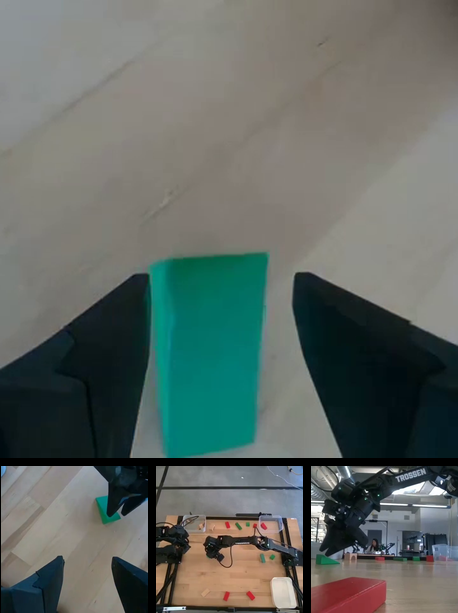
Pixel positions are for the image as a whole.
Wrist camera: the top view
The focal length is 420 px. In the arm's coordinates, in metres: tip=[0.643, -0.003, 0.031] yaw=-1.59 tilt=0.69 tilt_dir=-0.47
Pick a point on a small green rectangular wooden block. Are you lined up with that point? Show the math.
Small green rectangular wooden block: pixel (209, 350)
Going straight down, the gripper lands at: (200, 302)
Error right in the image: about 0.004 m
Error up in the image: about -0.014 m
Image right, in the arm's axes = (cos(yaw), sin(yaw)) = (cos(-1.59), sin(-1.59)) = (-0.019, -1.000)
Image up, in the arm's axes = (-sin(yaw), cos(yaw)) = (1.000, -0.019)
Move = error right * image right + error up * image up = 0.004 * (-0.019, -1.000) + (-0.014) * (1.000, -0.019) = (-0.014, -0.004) m
Goal = tip + move = (0.643, -0.003) + (-0.014, -0.004) = (0.629, -0.007) m
Distance to move = sqrt((-0.014)^2 + (-0.004)^2) = 0.015 m
Lined up (within 0.02 m)? 0.015 < 0.02, so yes
